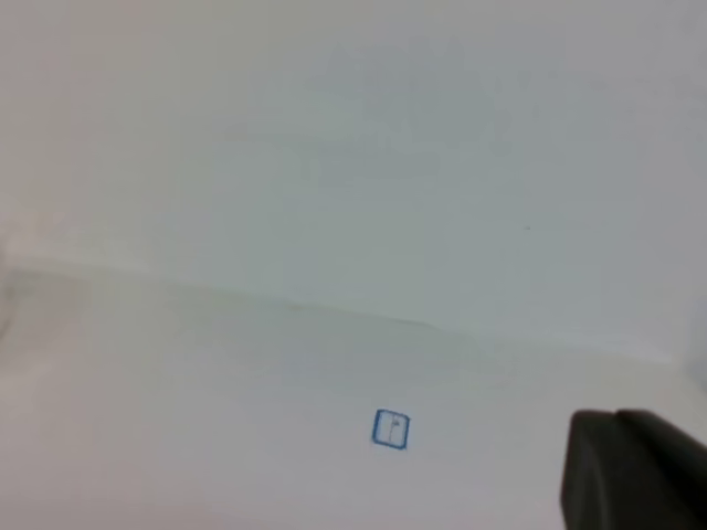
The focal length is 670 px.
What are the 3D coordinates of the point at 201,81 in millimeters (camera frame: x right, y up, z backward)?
(-109, 158, -525)

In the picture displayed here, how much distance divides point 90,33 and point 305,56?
0.160m

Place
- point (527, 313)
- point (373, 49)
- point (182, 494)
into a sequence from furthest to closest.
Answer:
1. point (527, 313)
2. point (373, 49)
3. point (182, 494)

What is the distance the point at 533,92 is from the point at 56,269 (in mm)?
423

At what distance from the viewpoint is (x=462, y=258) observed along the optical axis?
61.3 cm

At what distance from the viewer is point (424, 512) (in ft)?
1.425

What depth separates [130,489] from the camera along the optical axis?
39.5 centimetres

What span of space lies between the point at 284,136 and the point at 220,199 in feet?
0.256

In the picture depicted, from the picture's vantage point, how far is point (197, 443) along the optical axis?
1.442 feet

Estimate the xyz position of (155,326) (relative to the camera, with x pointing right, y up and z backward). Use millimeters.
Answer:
(-150, -34, -541)

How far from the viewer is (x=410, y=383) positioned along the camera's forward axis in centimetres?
55.6

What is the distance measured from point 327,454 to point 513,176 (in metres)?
0.286

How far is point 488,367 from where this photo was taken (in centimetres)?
60.8

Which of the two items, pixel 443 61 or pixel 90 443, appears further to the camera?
pixel 443 61

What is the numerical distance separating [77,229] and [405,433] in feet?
1.064

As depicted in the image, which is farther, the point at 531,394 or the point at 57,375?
the point at 531,394

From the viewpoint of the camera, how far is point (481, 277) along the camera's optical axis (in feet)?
2.048

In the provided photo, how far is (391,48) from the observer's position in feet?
1.707

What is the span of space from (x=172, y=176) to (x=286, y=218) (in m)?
0.101

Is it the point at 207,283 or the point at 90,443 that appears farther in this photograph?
the point at 207,283

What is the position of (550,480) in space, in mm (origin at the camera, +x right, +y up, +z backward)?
(152, -143, -492)

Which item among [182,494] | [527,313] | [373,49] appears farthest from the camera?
[527,313]

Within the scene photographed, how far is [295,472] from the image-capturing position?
0.438 m
